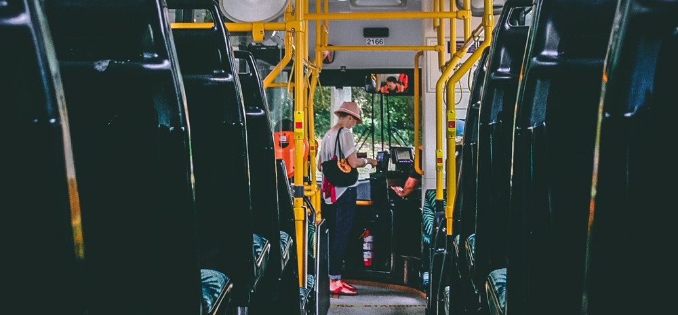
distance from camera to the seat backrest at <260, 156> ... 4.20m.
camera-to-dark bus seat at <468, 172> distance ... 4.31m.
